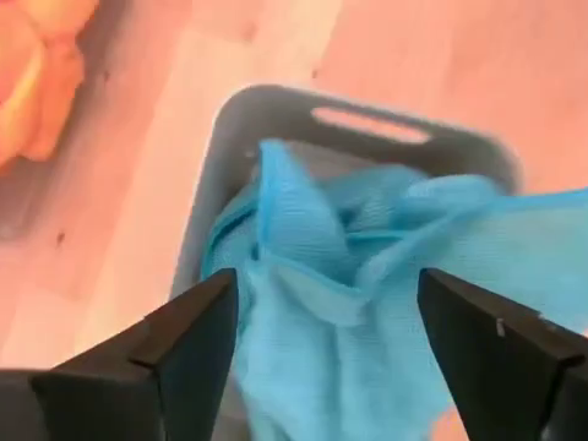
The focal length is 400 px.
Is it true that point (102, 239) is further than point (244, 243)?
Yes

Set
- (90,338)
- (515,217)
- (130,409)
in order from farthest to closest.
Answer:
(90,338), (515,217), (130,409)

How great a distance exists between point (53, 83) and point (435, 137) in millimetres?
225

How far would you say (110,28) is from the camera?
0.879ft

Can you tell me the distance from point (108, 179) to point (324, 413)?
0.197 metres

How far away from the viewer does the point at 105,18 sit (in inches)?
10.56

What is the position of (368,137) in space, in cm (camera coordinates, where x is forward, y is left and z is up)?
(22.6, -4.2, 4.7)

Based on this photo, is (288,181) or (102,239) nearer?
(288,181)

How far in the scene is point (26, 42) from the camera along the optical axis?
0.212m

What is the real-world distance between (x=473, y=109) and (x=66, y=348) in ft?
1.009

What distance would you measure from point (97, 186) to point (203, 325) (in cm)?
21.9

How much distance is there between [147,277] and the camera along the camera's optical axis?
10.12 inches

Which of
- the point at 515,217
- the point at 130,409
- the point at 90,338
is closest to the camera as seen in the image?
the point at 130,409

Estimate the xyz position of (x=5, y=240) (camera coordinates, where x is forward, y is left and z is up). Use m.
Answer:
(0.260, 0.191, -0.013)

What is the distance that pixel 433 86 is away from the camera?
10.27 inches

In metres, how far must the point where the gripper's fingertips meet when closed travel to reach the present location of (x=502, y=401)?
0.049

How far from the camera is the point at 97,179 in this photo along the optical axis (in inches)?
10.30

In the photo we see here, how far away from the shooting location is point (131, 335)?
6.9cm

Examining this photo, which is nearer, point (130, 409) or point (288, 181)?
point (130, 409)

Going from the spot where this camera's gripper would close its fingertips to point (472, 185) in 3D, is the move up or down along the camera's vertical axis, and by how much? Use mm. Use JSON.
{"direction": "up", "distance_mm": 35}

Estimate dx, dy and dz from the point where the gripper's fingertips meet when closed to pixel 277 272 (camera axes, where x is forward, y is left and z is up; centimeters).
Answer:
(5.4, 1.7, -0.1)

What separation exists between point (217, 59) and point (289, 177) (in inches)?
5.49

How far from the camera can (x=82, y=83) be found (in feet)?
0.874

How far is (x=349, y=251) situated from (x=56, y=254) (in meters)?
0.200

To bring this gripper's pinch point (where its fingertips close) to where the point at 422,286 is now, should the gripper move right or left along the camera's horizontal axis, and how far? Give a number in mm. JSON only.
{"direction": "right", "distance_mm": 24}

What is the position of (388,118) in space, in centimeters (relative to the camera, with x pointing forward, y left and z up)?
(20.0, -4.8, 5.1)

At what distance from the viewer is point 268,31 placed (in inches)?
10.47
